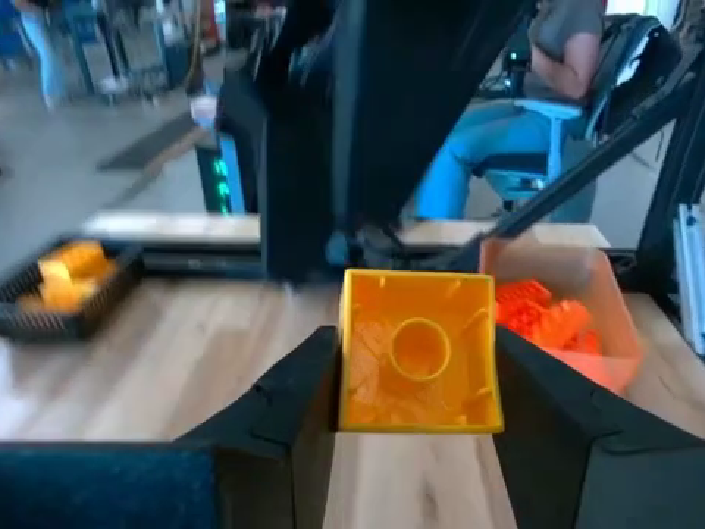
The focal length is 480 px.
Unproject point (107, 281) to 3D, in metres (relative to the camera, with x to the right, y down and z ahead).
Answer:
(-0.260, 0.018, 0.513)

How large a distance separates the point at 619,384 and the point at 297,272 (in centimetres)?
33.2

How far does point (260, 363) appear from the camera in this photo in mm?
452

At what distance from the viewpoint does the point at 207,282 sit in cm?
58.3

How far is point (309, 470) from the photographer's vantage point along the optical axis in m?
0.07

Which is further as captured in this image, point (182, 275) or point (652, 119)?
point (182, 275)

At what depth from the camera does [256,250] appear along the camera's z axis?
614mm

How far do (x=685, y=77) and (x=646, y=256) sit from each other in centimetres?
19.3

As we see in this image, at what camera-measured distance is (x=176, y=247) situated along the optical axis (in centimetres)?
62.2

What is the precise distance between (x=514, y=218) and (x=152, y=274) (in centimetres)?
43.5

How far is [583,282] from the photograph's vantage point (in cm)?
50.0

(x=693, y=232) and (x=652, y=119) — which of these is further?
(x=693, y=232)

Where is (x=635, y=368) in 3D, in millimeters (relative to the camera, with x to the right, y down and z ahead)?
(215, 79, 351)

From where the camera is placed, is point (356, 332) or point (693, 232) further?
point (693, 232)

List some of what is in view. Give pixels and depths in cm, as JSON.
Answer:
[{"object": "block", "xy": [417, 353], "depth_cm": 9.6}]

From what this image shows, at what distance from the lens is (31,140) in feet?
14.03

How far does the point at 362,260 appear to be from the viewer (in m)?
0.56

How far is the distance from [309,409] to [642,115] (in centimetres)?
50.7
